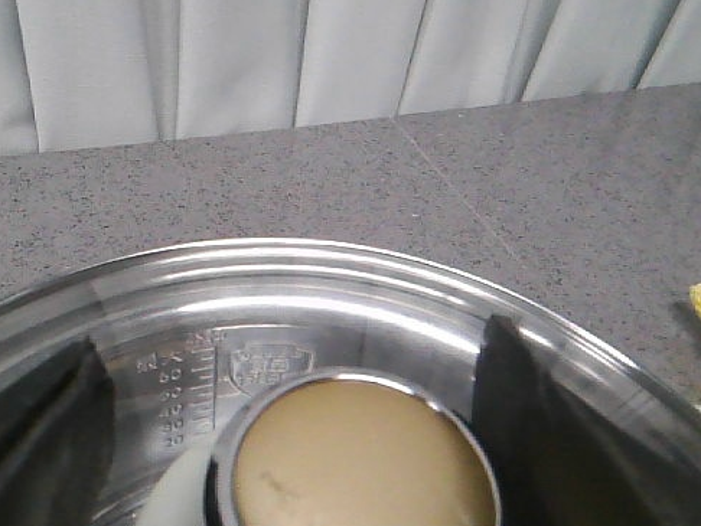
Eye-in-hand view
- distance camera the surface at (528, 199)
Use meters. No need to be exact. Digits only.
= 0.53
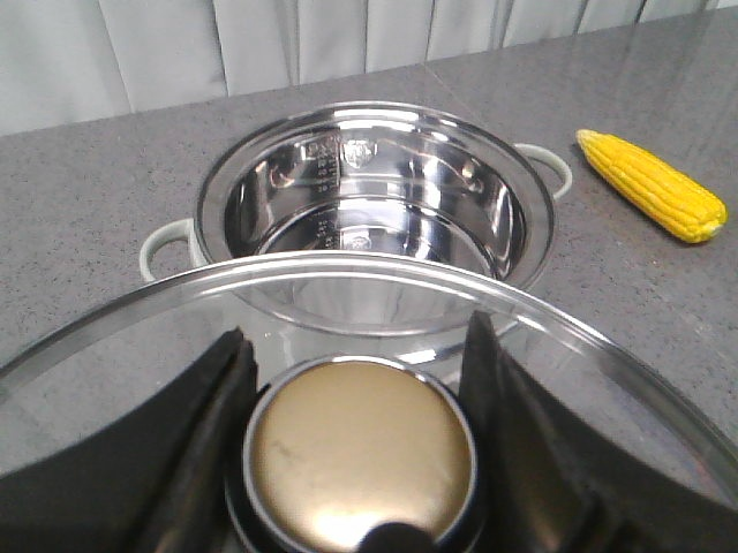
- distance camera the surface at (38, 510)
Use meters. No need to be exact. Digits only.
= 0.06
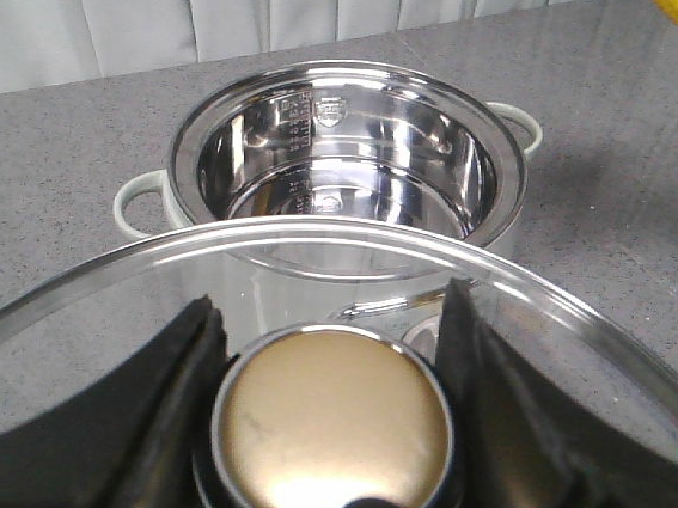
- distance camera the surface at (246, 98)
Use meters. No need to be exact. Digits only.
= 0.44
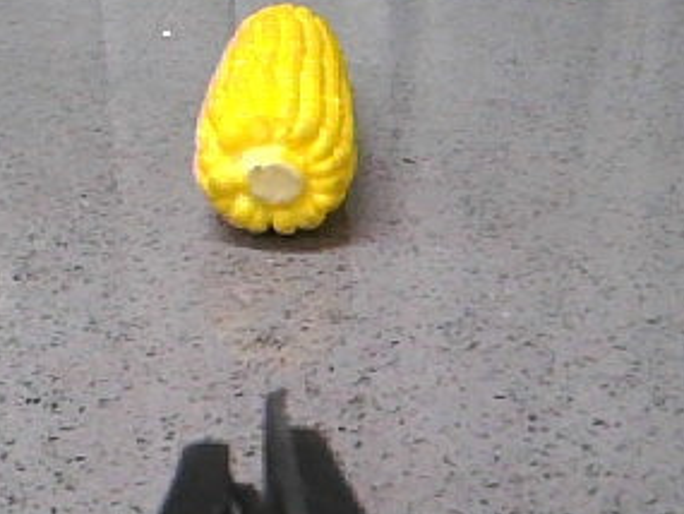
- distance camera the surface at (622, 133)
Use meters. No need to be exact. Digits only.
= 0.46
